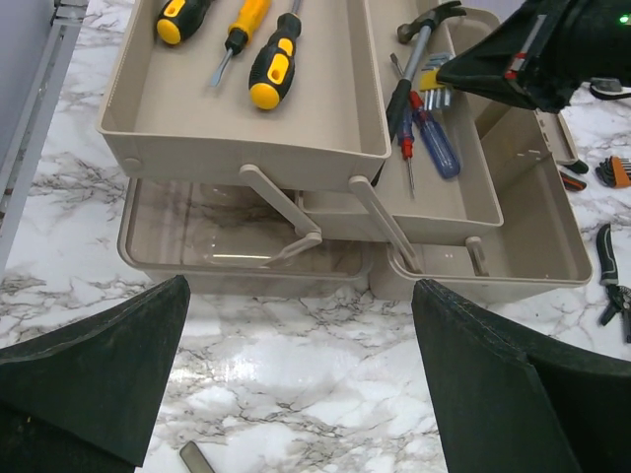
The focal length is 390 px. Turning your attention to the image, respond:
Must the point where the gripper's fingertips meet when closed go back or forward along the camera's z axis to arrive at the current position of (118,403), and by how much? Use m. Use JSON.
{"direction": "back", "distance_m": 0.051}

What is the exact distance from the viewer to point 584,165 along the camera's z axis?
587 millimetres

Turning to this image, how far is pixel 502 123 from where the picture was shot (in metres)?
0.525

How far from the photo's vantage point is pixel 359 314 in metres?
0.431

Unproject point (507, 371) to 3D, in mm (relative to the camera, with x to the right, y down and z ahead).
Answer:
(38, 26, 76)

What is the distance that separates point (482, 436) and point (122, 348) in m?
0.091

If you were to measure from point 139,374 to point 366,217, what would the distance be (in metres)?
0.211

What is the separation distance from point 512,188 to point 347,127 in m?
0.305

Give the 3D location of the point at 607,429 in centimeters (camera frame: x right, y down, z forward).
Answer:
(4.1, 2.7, 5.5)

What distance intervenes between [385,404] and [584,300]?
310 millimetres

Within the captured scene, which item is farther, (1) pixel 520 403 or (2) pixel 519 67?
(2) pixel 519 67

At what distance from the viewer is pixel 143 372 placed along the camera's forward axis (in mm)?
112

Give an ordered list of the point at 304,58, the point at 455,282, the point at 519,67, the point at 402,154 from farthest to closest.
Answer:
the point at 402,154
the point at 455,282
the point at 304,58
the point at 519,67

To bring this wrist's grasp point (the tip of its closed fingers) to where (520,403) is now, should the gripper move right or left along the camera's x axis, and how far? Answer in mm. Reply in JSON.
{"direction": "right", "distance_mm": 44}

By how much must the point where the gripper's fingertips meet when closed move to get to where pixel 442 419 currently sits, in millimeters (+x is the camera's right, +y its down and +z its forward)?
(44, 35, -33)

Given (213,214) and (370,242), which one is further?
(213,214)

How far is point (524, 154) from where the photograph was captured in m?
0.445

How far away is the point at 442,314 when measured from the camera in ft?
0.374

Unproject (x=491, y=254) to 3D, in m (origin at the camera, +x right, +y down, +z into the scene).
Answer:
(0.225, 0.017, 0.499)

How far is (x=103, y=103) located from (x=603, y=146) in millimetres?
744

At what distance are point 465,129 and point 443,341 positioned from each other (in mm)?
306

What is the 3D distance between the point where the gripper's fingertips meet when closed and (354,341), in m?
0.286

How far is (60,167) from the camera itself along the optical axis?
17.51 inches

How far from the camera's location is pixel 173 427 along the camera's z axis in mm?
350

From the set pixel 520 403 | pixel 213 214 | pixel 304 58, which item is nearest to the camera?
pixel 520 403

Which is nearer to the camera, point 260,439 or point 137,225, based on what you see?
point 137,225

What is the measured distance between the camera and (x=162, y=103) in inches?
10.65
